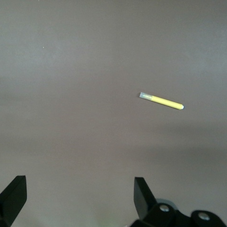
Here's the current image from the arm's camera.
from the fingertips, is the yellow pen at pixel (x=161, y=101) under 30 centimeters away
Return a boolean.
false
